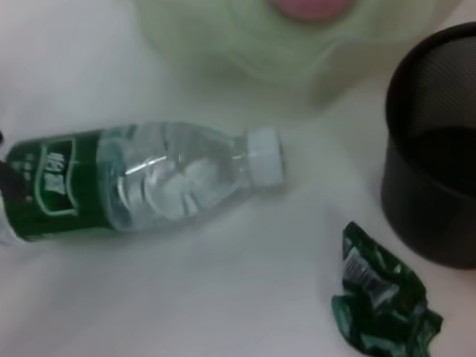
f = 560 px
What gripper opening do I need for the white cap?
Approx. 1.8 cm

Estimate the real-world distance between the bottle at pixel (143, 177) and the white cap at pixel (265, 160).
Approx. 6.6 cm

Need to know how long the white cap is before moving on.
Approx. 3.2 cm

